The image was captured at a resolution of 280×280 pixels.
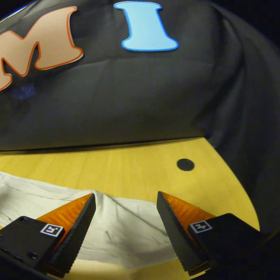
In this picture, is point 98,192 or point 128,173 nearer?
point 98,192

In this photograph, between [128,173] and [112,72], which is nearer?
[112,72]

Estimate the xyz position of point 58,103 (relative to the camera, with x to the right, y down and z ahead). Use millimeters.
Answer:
(-203, -107, 271)

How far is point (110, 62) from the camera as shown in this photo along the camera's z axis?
24.2 cm

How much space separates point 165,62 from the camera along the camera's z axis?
0.26 m

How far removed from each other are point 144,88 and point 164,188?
26.8 cm

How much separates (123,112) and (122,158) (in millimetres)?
151

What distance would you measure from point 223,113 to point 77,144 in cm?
48.5

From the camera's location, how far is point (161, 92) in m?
0.30

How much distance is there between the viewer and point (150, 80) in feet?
0.92

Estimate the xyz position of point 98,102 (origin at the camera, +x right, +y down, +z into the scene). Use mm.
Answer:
(-99, -103, 292)

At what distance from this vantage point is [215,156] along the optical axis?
36.6 cm

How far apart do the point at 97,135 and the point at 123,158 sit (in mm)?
104

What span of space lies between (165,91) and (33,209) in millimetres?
464

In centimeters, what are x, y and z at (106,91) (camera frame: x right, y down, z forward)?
(-7.7, -13.1, 27.9)

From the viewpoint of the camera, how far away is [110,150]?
0.40 m

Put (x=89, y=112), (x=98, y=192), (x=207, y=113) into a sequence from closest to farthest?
(x=98, y=192), (x=89, y=112), (x=207, y=113)

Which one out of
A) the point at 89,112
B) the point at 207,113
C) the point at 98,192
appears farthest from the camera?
the point at 207,113

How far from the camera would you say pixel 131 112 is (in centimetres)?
32.1

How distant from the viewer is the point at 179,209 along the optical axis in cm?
10.1

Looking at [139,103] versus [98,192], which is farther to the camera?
[139,103]

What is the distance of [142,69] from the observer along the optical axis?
262 millimetres

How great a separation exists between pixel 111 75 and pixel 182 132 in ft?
0.89
